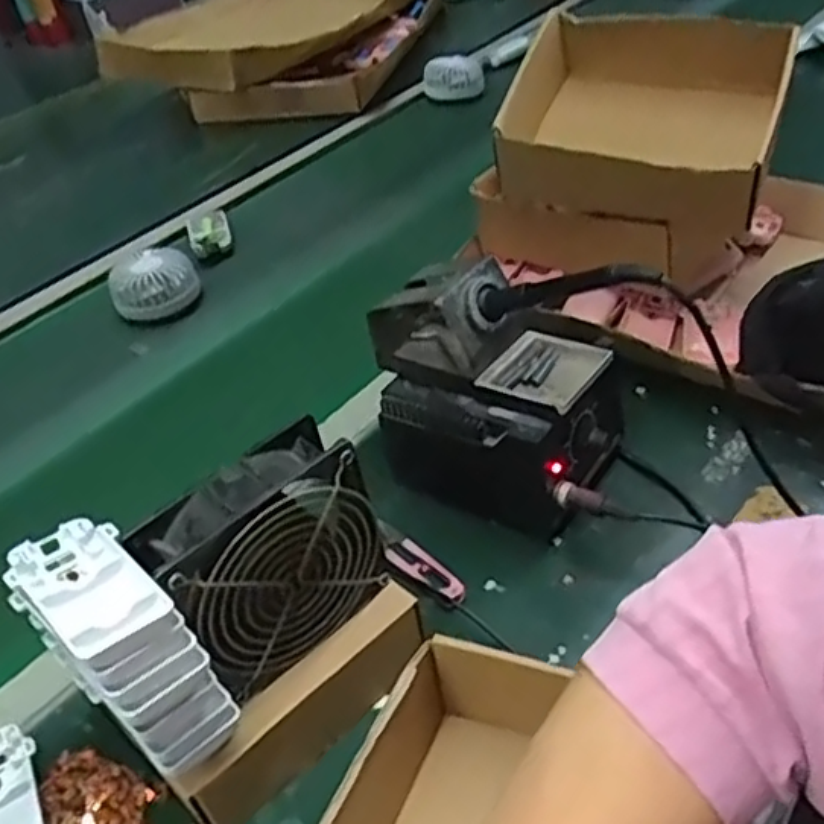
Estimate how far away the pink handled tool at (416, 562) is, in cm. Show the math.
Opposite edges: (377, 523), (465, 594)
Real span parallel to the image plane ~ 7.9 cm
Span in pixels = sqrt((465 - 377)**2 + (594 - 523)**2) = 113 px
Focal length ~ 870 px
Depth = focal length * real span / span in pixels = 870 * 7.9 / 113 = 60.8 cm
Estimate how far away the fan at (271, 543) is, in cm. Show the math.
Opposite edges: (157, 584), (352, 444)
Real span parallel to the image plane ~ 13.2 cm
Span in pixels = sqrt((352 - 157)**2 + (584 - 444)**2) = 240 px
Depth = focal length * real span / span in pixels = 870 * 13.2 / 240 = 47.9 cm
